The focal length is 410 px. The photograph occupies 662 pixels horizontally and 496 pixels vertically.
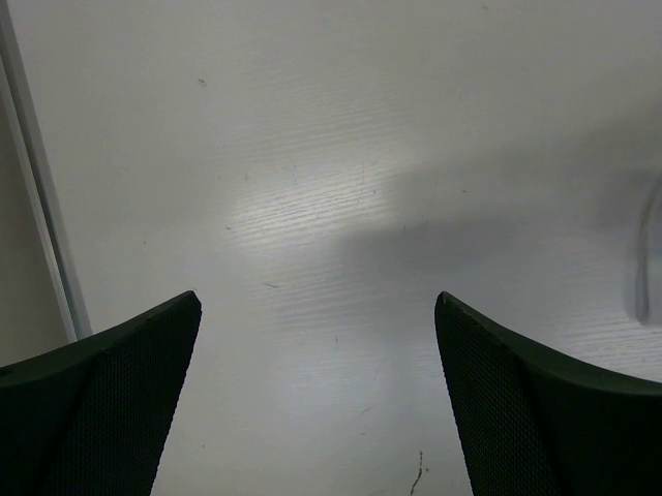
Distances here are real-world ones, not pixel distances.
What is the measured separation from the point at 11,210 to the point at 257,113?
0.241 meters

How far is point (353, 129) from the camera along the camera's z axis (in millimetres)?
304

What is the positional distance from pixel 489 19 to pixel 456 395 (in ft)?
0.881

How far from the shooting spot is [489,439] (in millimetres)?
95

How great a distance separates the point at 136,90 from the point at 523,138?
0.994ft

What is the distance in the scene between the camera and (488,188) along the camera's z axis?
11.51 inches

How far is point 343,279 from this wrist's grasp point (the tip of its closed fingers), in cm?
17.0

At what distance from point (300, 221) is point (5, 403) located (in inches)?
10.38

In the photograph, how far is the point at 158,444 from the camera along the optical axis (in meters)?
0.113

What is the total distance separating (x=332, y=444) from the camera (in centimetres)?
33.8

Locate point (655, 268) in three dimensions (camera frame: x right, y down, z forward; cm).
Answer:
(22.6, 1.1, 28.0)

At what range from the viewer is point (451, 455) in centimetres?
32.1

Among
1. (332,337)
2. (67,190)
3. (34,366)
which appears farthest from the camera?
(67,190)

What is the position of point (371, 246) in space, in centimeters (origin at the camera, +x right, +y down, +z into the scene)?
(3.1, -0.4, 31.2)

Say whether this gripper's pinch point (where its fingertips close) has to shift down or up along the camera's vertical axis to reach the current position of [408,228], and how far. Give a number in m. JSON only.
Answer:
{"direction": "up", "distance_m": 0.034}

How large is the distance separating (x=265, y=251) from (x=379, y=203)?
98 millimetres

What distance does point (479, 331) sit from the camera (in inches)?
4.07

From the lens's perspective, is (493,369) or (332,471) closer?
(493,369)

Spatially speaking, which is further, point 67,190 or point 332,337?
point 67,190

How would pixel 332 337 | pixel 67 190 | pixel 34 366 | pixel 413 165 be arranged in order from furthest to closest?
pixel 67 190 > pixel 332 337 > pixel 413 165 > pixel 34 366

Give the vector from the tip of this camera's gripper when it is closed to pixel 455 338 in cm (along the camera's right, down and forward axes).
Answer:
(4.3, 0.9, -2.9)

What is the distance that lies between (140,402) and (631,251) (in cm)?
31.7

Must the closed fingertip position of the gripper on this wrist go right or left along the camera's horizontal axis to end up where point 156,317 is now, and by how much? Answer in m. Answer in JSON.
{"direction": "left", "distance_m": 0.043}

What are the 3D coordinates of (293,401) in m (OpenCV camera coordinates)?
(-0.032, 0.125, 0.339)

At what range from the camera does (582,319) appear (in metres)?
0.292

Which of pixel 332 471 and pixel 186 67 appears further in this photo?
pixel 332 471

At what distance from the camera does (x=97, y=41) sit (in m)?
0.329
